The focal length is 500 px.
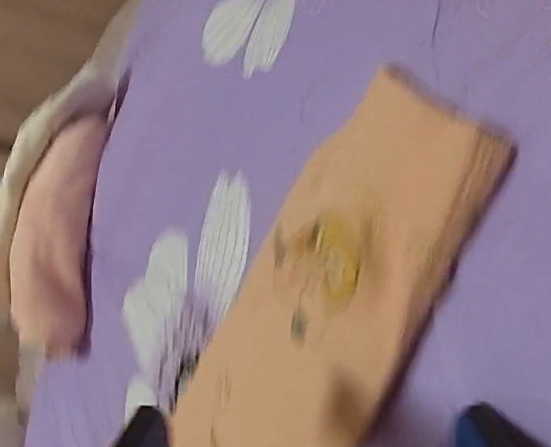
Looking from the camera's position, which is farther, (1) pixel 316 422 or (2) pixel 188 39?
(2) pixel 188 39

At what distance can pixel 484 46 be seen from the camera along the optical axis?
138mm

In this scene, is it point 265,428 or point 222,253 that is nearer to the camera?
point 265,428

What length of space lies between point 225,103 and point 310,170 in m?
0.167

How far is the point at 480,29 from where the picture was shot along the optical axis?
14.1cm

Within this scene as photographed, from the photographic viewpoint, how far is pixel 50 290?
41.9 centimetres

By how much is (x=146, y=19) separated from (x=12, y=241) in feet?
0.857

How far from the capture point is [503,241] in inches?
4.57

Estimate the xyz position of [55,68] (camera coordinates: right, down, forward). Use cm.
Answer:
(-56.2, -40.7, 113.2)

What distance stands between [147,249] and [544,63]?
313 mm

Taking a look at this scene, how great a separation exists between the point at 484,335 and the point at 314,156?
110mm

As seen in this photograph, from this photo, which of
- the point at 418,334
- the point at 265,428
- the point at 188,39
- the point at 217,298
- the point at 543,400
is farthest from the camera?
the point at 188,39

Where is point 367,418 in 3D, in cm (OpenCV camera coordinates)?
(2.7, 5.8, 13.8)

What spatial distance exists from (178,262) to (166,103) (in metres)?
0.154

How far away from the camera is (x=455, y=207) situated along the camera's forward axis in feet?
0.430

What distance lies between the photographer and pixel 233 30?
0.379 m

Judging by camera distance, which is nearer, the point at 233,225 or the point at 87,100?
the point at 233,225

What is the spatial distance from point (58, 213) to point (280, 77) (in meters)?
0.275

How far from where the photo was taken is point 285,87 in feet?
0.863

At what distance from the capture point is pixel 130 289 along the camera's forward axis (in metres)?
0.378

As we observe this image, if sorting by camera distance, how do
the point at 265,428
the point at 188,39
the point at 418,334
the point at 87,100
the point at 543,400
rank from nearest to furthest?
the point at 543,400 → the point at 418,334 → the point at 265,428 → the point at 188,39 → the point at 87,100

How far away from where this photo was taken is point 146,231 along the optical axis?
0.380 meters

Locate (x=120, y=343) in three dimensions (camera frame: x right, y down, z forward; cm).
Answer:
(-12.7, 9.4, 38.0)
